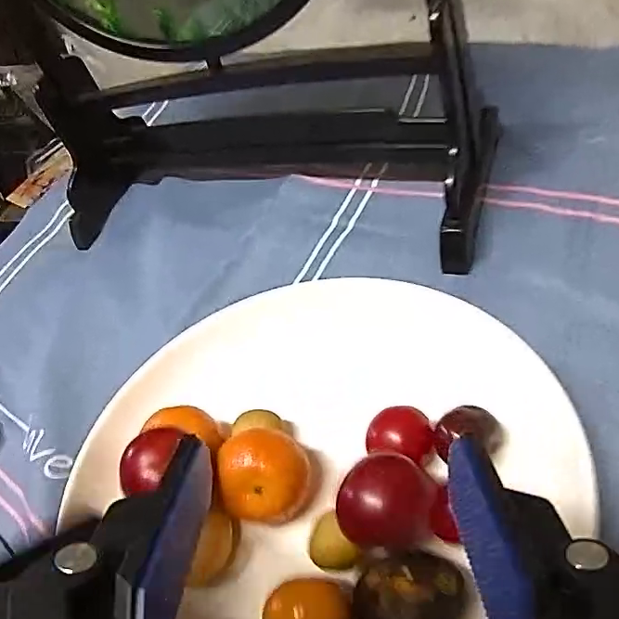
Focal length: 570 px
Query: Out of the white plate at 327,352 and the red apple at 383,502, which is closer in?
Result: the red apple
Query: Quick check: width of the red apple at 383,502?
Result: 0.038 meters
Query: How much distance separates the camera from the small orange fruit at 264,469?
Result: 0.238 meters
